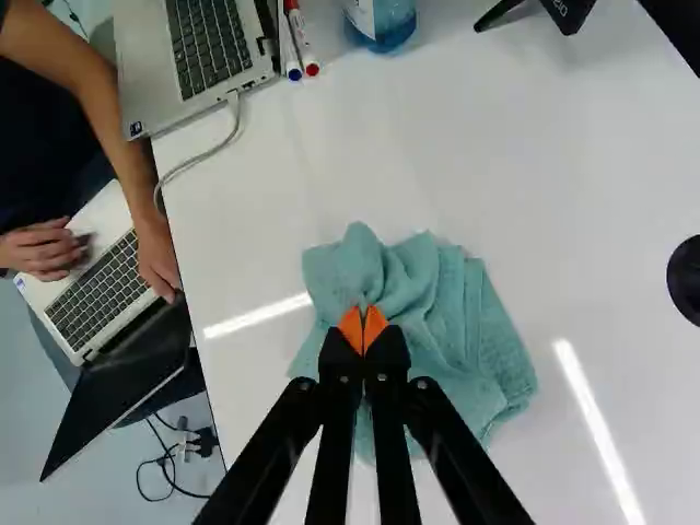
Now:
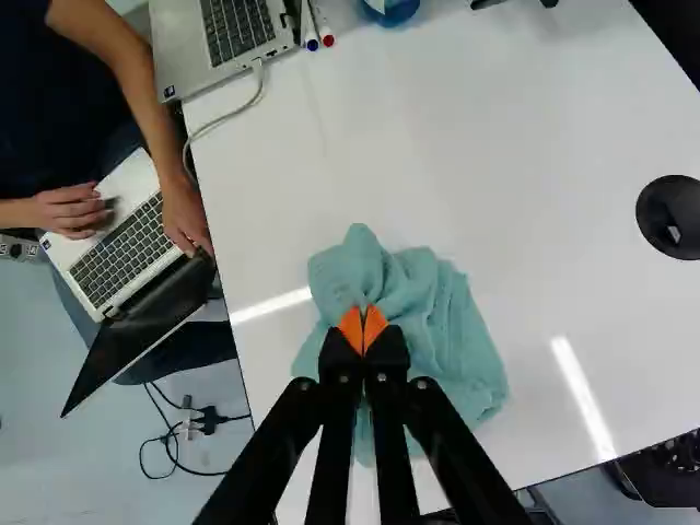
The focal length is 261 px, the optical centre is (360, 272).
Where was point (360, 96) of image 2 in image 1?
[349, 135]
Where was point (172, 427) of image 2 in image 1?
[168, 448]
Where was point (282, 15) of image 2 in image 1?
[260, 40]
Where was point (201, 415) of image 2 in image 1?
[197, 436]
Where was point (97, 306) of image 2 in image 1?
[77, 349]
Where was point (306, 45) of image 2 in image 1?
[288, 74]
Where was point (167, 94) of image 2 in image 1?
[134, 131]
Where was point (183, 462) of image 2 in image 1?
[180, 484]
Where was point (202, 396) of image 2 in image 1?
[198, 418]
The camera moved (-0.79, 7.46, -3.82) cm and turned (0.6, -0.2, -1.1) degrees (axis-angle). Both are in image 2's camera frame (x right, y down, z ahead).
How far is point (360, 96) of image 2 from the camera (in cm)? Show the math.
In image 1: (349, 135)
Lens distortion: small
Without the rotation = (349, 135) rotated by (-0.6, 0.2, 1.1) degrees = (353, 138)
Disparity in y = 138 − 96 = 42 px
Pixels from centre = 138 − 272 = -134 px
Depth = (focal length × move down − pixels from centre × move ahead) / disparity = (261 × 7.46 − (-134) × (-3.82)) / 42 = (1947.06 − 511.88) / 42 = 1435.18 / 42 = 34.2 cm
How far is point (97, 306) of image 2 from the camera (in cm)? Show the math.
In image 1: (77, 349)
Lens distortion: too large to triangulate
Estimated depth ≈ 53.2 cm
